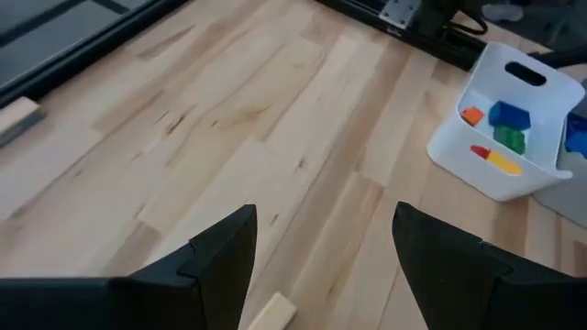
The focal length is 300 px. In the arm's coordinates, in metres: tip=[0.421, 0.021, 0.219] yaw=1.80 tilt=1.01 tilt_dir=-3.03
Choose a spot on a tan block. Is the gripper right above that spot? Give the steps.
Tan block: at (273, 314)
Spot straight below the gripper: (266, 322)
Gap right in the image ≈ 0.007 m
Gap up in the image ≈ 0.007 m
Image right, in the arm's axes = (cos(yaw), sin(yaw)) = (cos(1.80), sin(1.80)) = (-0.227, 0.974)
Image up, in the arm's axes = (-sin(yaw), cos(yaw)) = (-0.974, -0.227)
Move = gap right · image right + gap up · image up = 0.007 · (-0.227, 0.974) + 0.007 · (-0.974, -0.227) = (-0.008, 0.005) m
Target = tip + move = (0.421, 0.021) + (-0.008, 0.005) = (0.413, 0.026) m
Distance to move = √((-0.008)² + 0.005²) = 0.009 m
Lined up (within 0.02 m)? 0.009 < 0.02, so yes
